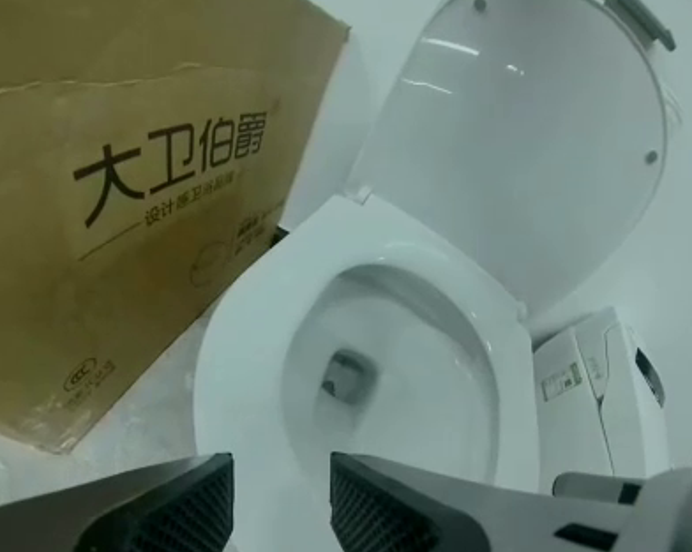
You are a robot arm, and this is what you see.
* **the seat seen at (244, 378) depth estimate:** 15.7 centimetres
* **depth at the spot at pixel (143, 254):** 29.3 centimetres
* **the spot at pixel (267, 397) observed depth:** 15.8 centimetres
* **the spot at pixel (445, 397) depth from viewpoint:** 36.5 centimetres
* **the spot at pixel (309, 223) distance from lens:** 30.1 centimetres
* **distance from camera to the spot at pixel (253, 99):** 36.2 centimetres
* **camera depth of the spot at pixel (248, 448):** 13.2 centimetres
* **the spot at pixel (62, 182) depth:** 14.6 centimetres
